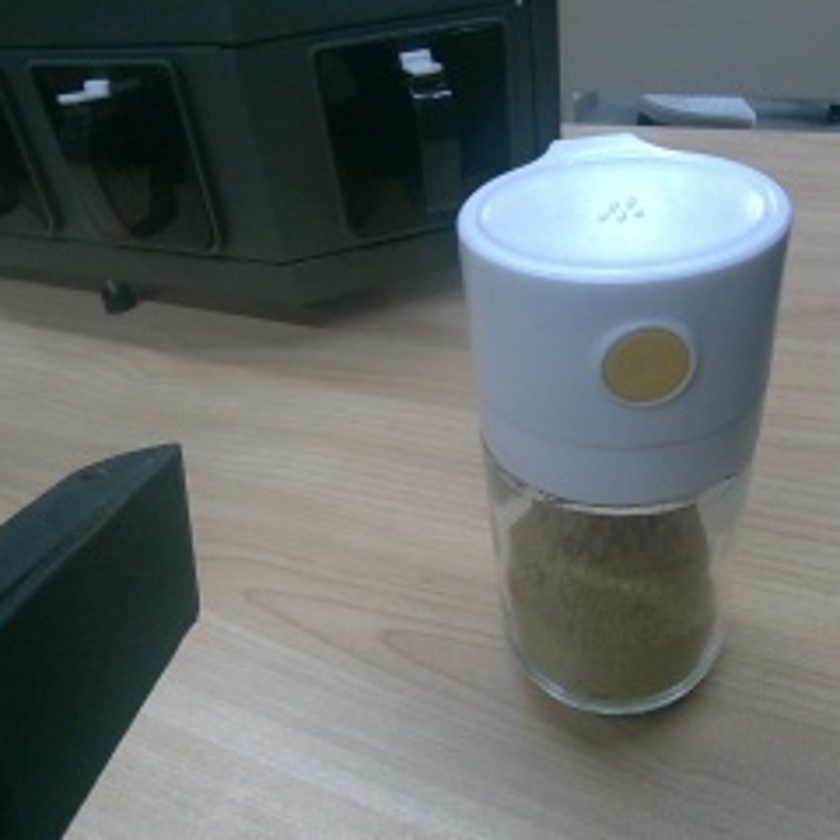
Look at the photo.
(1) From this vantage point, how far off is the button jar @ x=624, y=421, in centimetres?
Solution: 14 centimetres
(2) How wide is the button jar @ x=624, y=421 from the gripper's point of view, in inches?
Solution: 2 inches
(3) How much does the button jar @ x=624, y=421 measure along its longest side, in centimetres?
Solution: 14 centimetres
